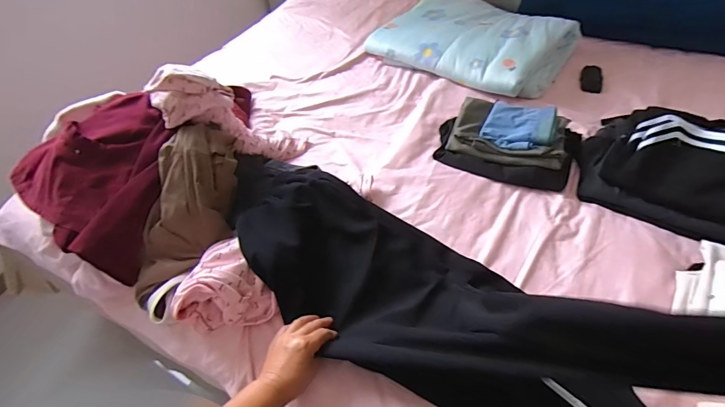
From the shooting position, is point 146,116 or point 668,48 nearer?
point 146,116

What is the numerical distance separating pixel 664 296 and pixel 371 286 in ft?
1.548

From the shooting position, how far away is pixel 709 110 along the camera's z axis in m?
0.910

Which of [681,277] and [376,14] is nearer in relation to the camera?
[681,277]

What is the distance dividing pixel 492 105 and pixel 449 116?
10.2 centimetres

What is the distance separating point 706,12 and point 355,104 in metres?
0.993

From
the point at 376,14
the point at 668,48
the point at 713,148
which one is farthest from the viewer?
the point at 376,14

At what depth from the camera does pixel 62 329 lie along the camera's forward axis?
1.118 m

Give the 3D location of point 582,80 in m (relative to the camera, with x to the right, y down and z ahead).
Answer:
(0.604, -0.338, 1.042)

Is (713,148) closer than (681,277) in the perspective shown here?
No

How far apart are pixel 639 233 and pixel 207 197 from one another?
0.805 meters

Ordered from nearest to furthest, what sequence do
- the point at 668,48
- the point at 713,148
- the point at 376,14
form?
the point at 713,148
the point at 668,48
the point at 376,14

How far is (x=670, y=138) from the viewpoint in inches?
28.34

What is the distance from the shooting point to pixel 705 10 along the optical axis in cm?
104.2

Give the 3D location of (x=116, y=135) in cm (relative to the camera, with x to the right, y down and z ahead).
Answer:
(-48.2, -13.3, 72.3)

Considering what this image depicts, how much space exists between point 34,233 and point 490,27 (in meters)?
1.244

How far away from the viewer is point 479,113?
2.853ft

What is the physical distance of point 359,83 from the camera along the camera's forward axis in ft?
3.565

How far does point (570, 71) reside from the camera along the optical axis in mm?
1061

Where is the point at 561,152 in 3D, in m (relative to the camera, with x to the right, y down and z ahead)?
(0.404, -0.104, 0.770)

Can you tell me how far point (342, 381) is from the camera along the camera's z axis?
55.3cm

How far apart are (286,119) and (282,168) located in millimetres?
197

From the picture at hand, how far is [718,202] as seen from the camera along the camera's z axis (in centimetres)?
68.2
